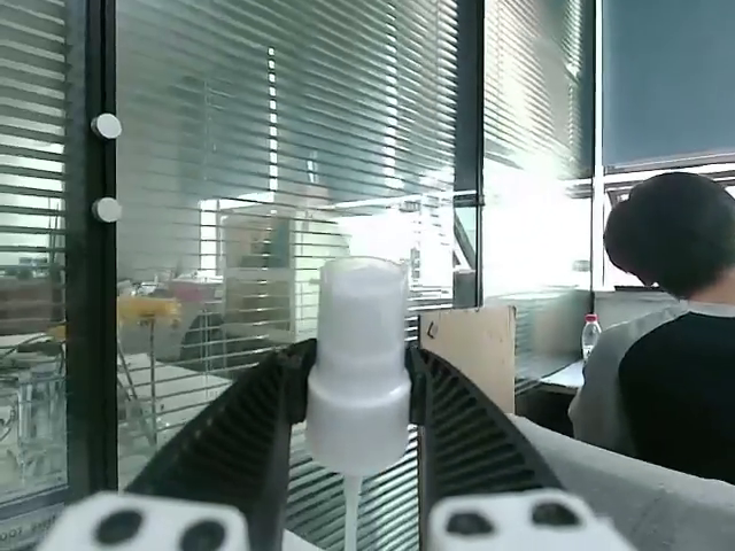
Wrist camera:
Question: How far back from the lens is the spot at pixel 585,408? Use cm. Answer in JSON.
Answer: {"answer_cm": 93.7}

Question: Is the spot at pixel 123,513 in excess of 4.2 centimeters from the lens? Answer in JSON.
Answer: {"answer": true}

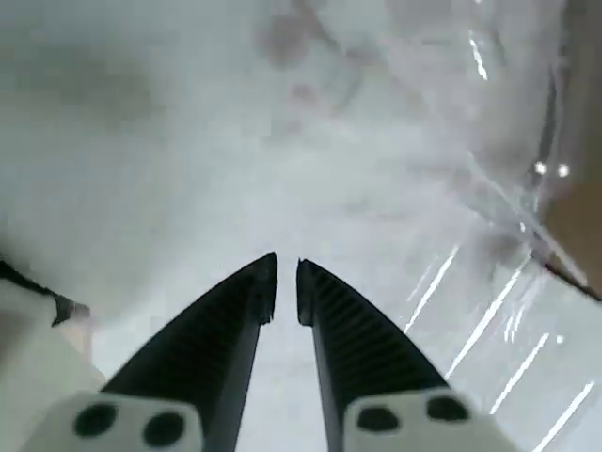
Question: How far back from the lens is the spot at pixel 514,105? Use cm. Answer in JSON.
Answer: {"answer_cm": 19.8}

Question: Is the spot at pixel 83,235 in excess of 7 centimeters from the lens? Answer in JSON.
Answer: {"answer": true}

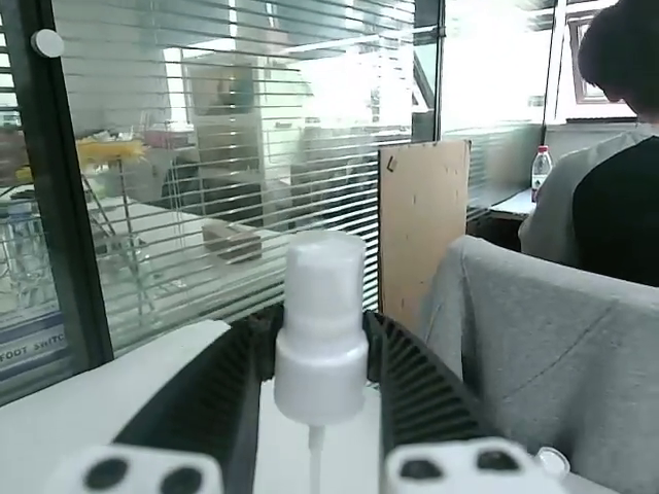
Question: How far back from the lens is the spot at pixel 7,131? Use cm. Answer in JSON.
Answer: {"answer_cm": 53.5}

Question: Is the spot at pixel 279,89 in excess of 140 centimeters from the lens? Answer in JSON.
Answer: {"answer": false}

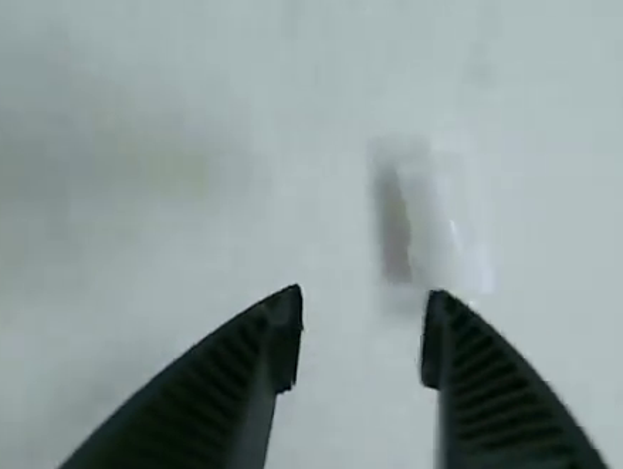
Question: How far back from the lens is the spot at pixel 136,252? Use cm. Answer in JSON.
Answer: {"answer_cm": 17.2}

Question: Is the spot at pixel 134,97 in excess of 20 centimeters from the lens? Answer in JSON.
Answer: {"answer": false}

